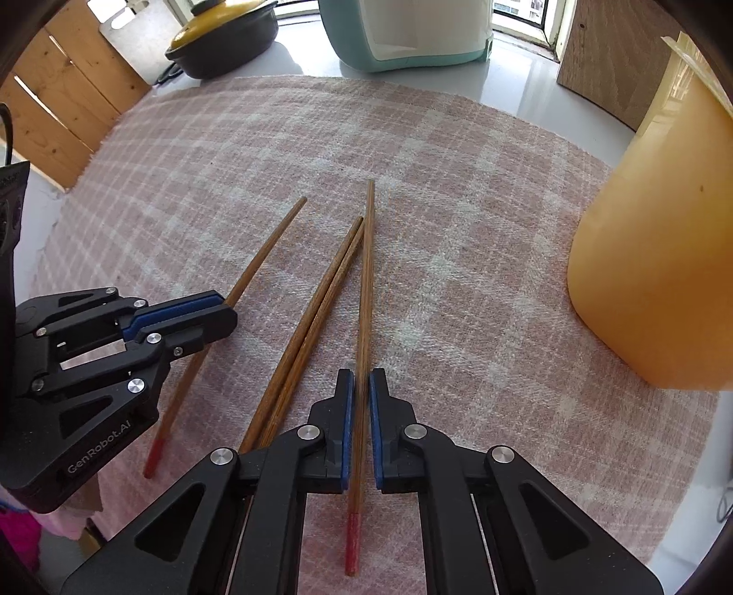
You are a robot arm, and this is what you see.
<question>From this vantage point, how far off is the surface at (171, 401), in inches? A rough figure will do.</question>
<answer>~6 inches.</answer>
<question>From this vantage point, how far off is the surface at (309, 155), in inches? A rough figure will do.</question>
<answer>~7 inches.</answer>
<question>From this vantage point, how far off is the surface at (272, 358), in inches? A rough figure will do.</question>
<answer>~6 inches.</answer>
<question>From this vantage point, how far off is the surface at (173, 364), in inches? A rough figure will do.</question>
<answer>~6 inches.</answer>
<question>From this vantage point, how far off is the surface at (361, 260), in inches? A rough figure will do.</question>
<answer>~6 inches.</answer>
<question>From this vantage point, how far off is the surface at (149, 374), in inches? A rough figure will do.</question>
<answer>~3 inches.</answer>
